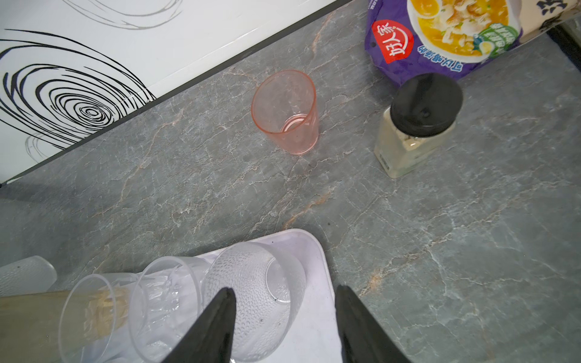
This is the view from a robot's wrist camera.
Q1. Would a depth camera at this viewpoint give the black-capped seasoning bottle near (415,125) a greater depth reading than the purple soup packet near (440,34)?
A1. no

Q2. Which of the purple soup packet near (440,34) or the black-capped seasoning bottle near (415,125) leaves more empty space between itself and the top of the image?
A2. the black-capped seasoning bottle

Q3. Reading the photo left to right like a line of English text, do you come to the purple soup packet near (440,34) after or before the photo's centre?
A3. after

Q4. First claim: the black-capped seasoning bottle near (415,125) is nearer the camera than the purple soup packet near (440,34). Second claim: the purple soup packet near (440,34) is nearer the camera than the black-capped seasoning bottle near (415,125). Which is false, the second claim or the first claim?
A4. the second claim

